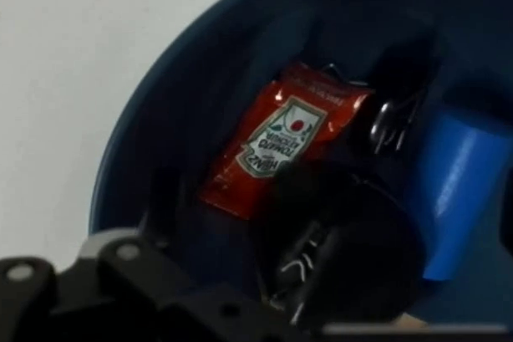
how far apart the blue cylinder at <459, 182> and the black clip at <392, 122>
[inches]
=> 1.2 in
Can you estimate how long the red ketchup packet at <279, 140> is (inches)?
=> 2.5 in
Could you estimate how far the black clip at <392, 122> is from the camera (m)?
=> 0.211 m
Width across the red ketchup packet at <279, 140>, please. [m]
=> 0.025 m
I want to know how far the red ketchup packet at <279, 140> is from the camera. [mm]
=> 211 mm
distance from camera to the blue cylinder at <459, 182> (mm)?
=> 209 mm
